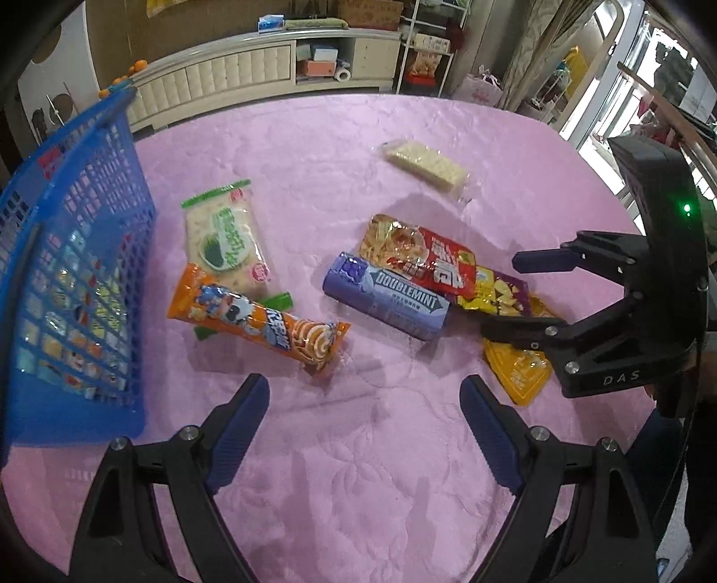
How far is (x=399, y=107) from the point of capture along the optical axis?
341 millimetres

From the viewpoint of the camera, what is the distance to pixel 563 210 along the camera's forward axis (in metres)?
0.282

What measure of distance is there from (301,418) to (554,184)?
1.435 feet

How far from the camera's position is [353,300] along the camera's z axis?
169mm

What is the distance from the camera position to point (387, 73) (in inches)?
46.04

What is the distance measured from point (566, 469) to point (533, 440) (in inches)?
0.61

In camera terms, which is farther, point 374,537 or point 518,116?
point 518,116

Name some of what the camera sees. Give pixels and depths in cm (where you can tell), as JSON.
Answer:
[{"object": "blue basket", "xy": [67, 278]}, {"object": "orange roll packet", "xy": [255, 321], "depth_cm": 14.0}, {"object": "red pouch", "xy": [421, 256], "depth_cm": 18.4}, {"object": "green-white cracker pack", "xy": [228, 242], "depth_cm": 17.8}, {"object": "clear cracker pack", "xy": [427, 168]}, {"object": "cream cabinet", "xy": [269, 67]}]

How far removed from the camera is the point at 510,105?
133.9 centimetres

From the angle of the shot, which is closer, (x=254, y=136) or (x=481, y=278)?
(x=481, y=278)

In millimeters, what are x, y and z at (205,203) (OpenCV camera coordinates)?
(-137, -85, 200)

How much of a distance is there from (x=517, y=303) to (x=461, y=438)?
3.92 inches

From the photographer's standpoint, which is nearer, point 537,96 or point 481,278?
point 481,278

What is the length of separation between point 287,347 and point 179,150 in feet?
1.011

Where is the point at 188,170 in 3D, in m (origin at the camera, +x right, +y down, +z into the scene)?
(-0.192, -0.145, 0.232)

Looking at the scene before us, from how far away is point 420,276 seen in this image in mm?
176

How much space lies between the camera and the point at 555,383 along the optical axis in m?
0.171

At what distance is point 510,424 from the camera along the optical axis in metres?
0.073
